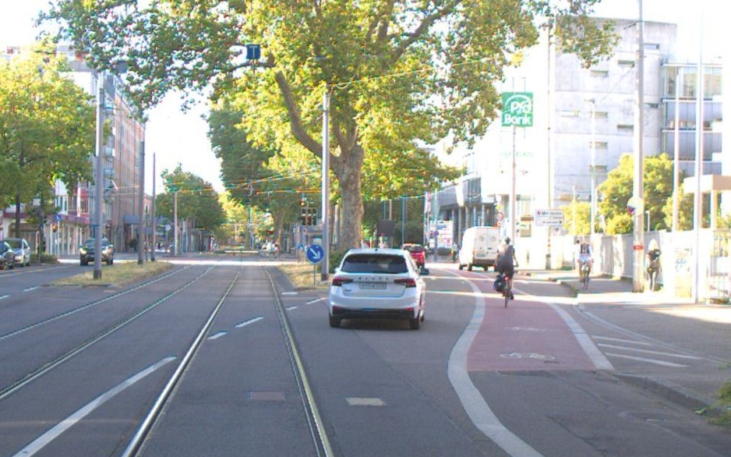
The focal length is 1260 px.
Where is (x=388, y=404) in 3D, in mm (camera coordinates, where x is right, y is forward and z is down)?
(221, 12131, 1616)

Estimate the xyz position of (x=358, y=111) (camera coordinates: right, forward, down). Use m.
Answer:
(-0.26, 45.40, -4.03)

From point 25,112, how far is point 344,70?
3446cm

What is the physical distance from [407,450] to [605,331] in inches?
585

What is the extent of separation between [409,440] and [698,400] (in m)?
4.37

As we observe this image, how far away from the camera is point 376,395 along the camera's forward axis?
12.9m

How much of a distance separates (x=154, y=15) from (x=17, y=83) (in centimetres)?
2896

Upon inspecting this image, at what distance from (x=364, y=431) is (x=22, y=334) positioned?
11210mm

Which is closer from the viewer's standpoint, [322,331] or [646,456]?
[646,456]

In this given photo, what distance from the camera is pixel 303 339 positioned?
20.5 metres

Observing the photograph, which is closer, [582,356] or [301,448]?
[301,448]

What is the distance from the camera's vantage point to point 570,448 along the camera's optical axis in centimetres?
980

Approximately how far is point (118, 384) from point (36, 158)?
6618 centimetres

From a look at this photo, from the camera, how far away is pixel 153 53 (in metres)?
51.1

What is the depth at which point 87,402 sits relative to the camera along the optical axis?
11.9 m

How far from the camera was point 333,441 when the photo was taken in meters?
9.79

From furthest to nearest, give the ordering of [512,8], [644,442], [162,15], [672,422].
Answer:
[162,15] > [512,8] > [672,422] > [644,442]

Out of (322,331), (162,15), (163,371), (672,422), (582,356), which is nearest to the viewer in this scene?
(672,422)

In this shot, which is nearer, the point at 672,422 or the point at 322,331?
the point at 672,422

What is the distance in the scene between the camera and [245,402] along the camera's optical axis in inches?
476

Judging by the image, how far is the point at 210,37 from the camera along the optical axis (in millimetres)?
49211

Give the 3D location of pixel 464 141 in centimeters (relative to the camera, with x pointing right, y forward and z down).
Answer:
(376, 4829, -318)

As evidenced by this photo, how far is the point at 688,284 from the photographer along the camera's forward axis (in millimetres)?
37530
